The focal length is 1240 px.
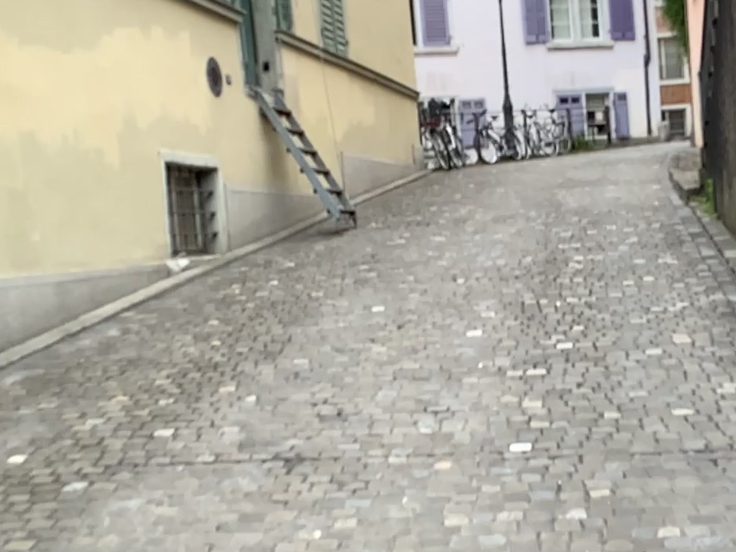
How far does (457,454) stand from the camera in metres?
4.91

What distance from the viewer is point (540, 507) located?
423 cm

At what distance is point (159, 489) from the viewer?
4.77m

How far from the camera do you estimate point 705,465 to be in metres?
4.50

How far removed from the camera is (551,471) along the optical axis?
459 cm

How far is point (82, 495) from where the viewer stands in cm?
479
